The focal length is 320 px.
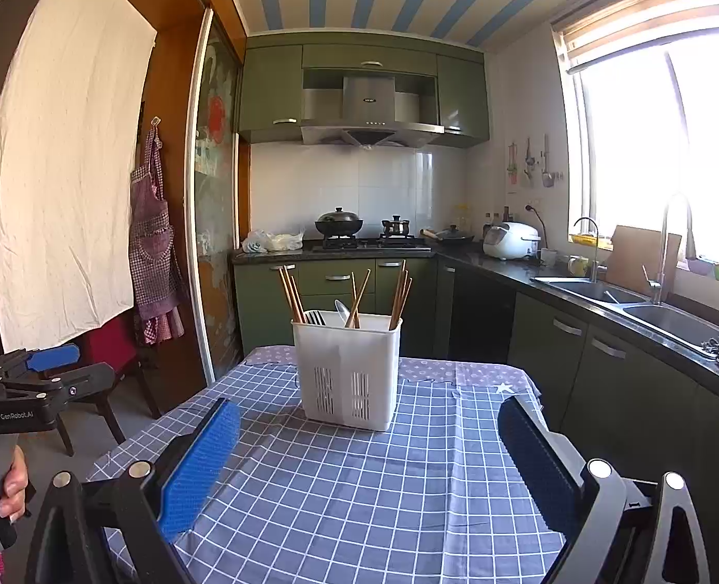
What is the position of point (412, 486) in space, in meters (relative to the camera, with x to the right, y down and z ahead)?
(0.062, 0.226, 0.319)

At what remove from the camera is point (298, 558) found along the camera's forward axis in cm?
21.9

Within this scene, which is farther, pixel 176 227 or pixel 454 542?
pixel 176 227

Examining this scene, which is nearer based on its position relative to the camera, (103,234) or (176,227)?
(103,234)

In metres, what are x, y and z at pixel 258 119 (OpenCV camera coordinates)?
(-0.664, -1.144, 1.805)

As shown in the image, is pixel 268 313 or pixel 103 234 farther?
pixel 268 313

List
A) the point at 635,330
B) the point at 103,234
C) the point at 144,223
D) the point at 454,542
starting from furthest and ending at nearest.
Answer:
the point at 144,223
the point at 103,234
the point at 635,330
the point at 454,542

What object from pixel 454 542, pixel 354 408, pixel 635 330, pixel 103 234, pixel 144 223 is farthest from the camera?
pixel 144 223

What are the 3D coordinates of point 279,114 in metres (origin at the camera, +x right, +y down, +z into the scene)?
(-0.521, -1.174, 1.818)

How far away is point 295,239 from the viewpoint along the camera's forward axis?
6.941 feet

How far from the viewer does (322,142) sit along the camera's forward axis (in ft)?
7.239

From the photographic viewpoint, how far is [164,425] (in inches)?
16.15

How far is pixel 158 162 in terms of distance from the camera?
1.158m

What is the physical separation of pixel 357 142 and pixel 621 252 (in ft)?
5.915

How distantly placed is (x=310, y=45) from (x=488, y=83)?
1313 mm

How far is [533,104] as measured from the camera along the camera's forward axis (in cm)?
154.9

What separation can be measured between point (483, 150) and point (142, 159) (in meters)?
2.259

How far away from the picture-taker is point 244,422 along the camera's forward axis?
1.456 feet

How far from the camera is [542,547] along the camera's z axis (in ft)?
0.659

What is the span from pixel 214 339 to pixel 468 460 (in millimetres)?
1472

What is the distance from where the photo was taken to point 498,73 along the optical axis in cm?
181.0

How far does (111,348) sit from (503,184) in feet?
8.270

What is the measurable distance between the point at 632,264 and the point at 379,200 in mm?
1840
